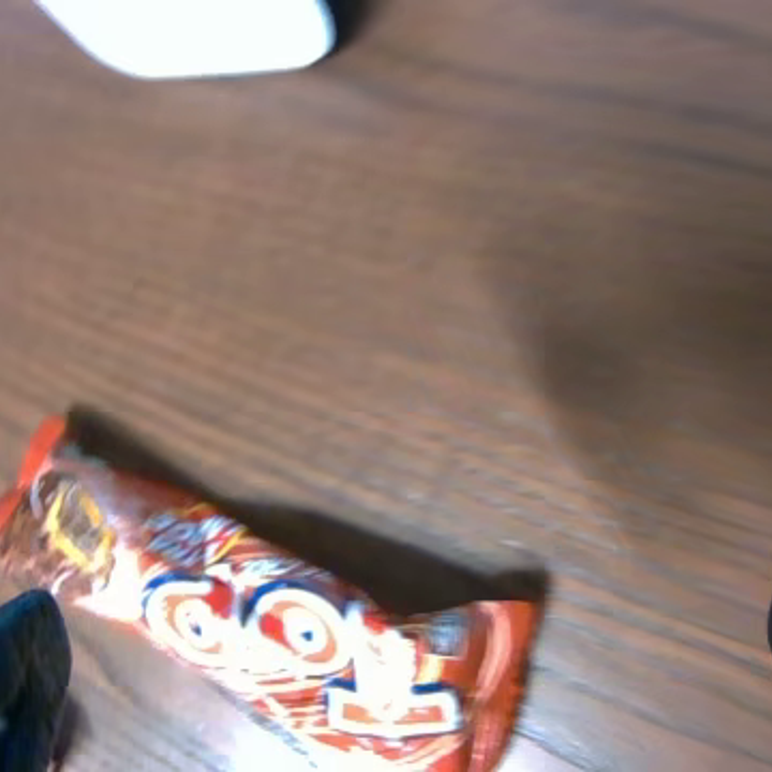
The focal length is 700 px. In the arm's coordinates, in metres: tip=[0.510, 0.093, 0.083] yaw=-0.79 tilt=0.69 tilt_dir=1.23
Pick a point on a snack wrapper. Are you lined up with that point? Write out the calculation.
Snack wrapper: at (387, 687)
Going straight down, the gripper lands at: (520, 580)
Offset right in the picture ≈ -0.027 m
Offset up in the picture ≈ -0.023 m
Picture right, in the arm's axes = (cos(yaw), sin(yaw)) = (cos(-0.79), sin(-0.79)) = (0.704, -0.710)
Picture up, in the arm's axes = (-sin(yaw), cos(yaw)) = (0.710, 0.704)
Move = offset right * picture right + offset up * picture up = -0.027 * (0.704, -0.710) + (-0.023) * (0.710, 0.704) = (-0.035, 0.003) m
Goal = tip + move = (0.510, 0.093) + (-0.035, 0.003) = (0.475, 0.096) m
Length of the move = sqrt((-0.035)^2 + 0.003^2) = 0.035 m
Lined up (within 0.02 m)? 0.035 >= 0.02, so no
